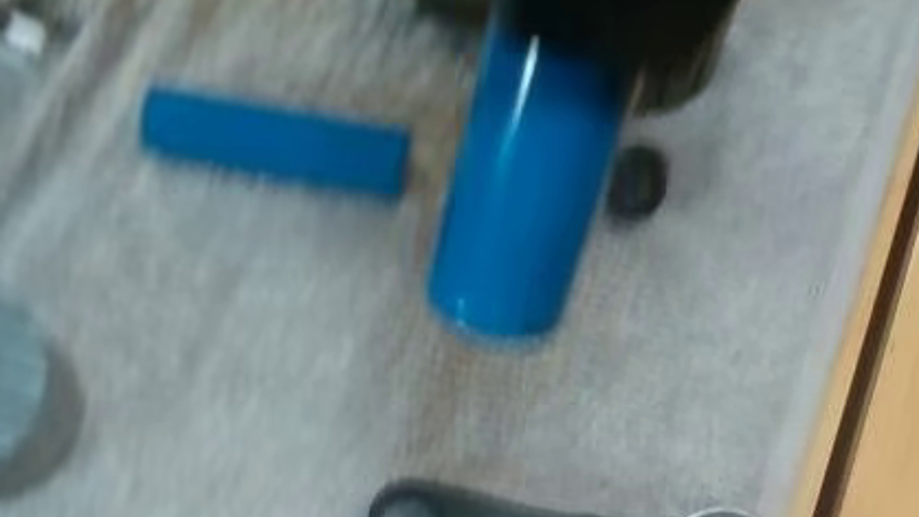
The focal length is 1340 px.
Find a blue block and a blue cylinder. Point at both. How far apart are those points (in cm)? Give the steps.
Blue block: at (185, 126), depth ≈ 32.9 cm
Blue cylinder: at (548, 106), depth ≈ 14.0 cm
Gap across the image ≈ 9.6 cm
Depth gap = 32.9 − 14.0 = 18.9 cm
Straight-line distance = √(gap across the image² + depth gap²) = √(9.6² + 18.9²) = 21.2 cm
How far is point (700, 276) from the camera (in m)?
0.34
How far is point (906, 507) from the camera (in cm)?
33.0
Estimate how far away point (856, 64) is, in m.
0.36
